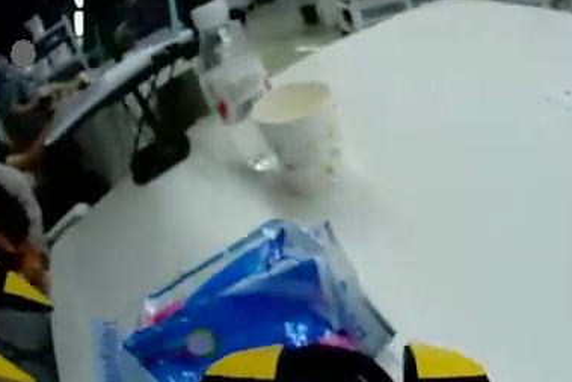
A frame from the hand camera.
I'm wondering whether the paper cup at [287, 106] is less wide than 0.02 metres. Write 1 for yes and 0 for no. 0
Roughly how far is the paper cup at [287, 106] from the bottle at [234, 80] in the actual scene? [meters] About 0.055 metres
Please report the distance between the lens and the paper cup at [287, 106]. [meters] About 0.254 metres
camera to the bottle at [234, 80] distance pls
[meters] About 0.254 metres
